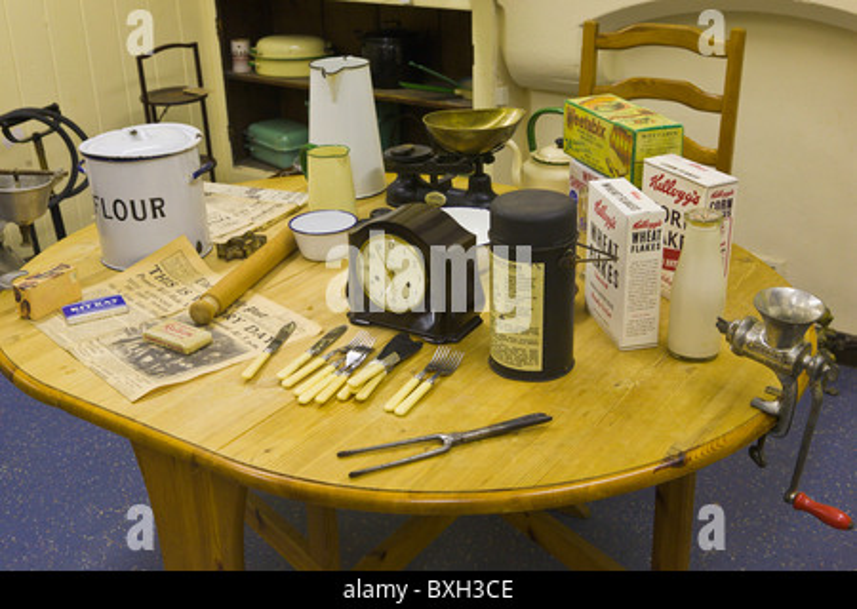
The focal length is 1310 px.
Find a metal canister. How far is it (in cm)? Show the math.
Position in the image: (532, 284)
Endpoints: (532, 379), (534, 189)
Size in the image = sqrt((534 - 532)^2 + (379 - 189)^2) = 190 px
True size ≈ 26.3 cm
Depth = focal length * true size / size in the image = 1310 * 26.3 / 190 = 181.3 cm
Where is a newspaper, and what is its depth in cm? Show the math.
Position in the image: (168, 301)
Endpoints: (48, 335), (315, 322)
Size in the image = sqrt((315 - 48)^2 + (335 - 322)^2) = 267 px
True size ≈ 41.9 cm
Depth = focal length * true size / size in the image = 1310 * 41.9 / 267 = 205.6 cm
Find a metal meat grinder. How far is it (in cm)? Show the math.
Position in the image: (789, 372)
Endpoints: (772, 288), (816, 516)
Size in the image = sqrt((816 - 772)^2 + (516 - 288)^2) = 232 px
True size ≈ 31.0 cm
Depth = focal length * true size / size in the image = 1310 * 31.0 / 232 = 175.0 cm
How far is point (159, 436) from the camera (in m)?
1.779
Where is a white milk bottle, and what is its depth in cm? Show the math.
Position in the image: (697, 290)
Endpoints: (692, 358), (705, 210)
Size in the image = sqrt((705 - 692)^2 + (358 - 210)^2) = 149 px
True size ≈ 21.1 cm
Depth = focal length * true size / size in the image = 1310 * 21.1 / 149 = 185.5 cm
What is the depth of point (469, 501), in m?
1.642
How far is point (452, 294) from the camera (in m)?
1.969
